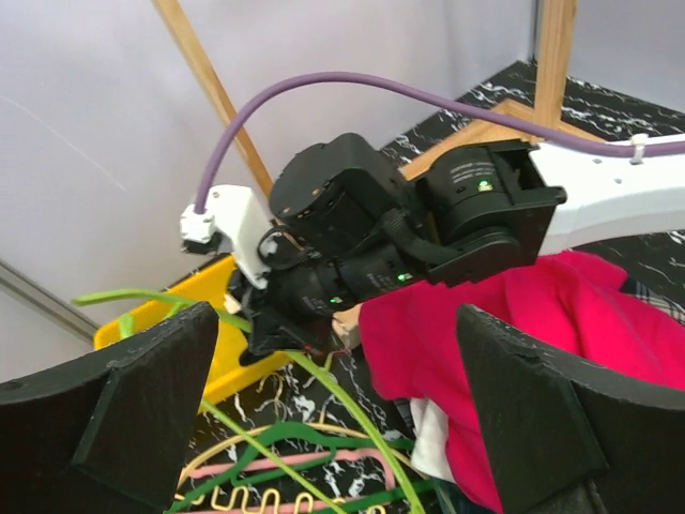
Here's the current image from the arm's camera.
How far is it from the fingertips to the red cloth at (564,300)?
0.286 m.

